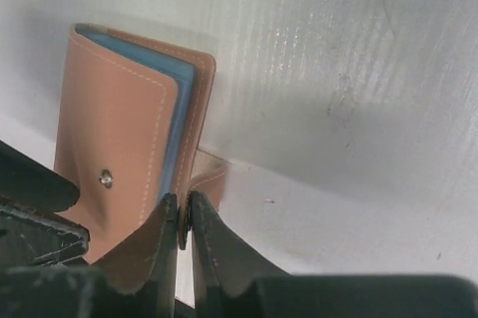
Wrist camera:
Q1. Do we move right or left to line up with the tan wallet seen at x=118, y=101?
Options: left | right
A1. left

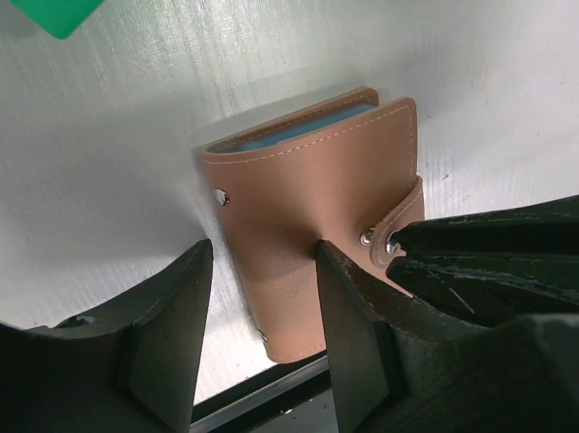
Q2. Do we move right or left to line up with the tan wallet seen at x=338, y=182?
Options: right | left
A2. right

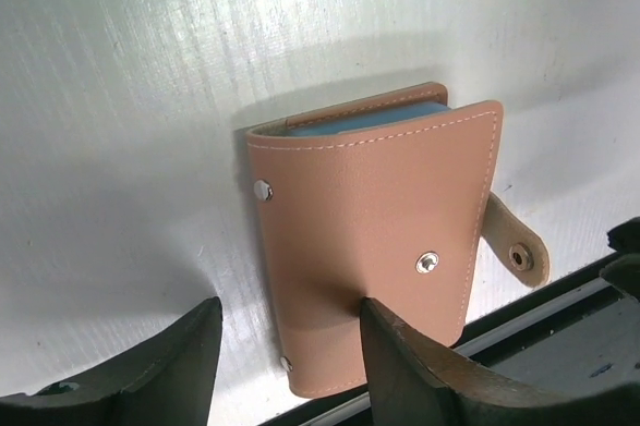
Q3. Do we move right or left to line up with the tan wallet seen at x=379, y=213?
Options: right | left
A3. right

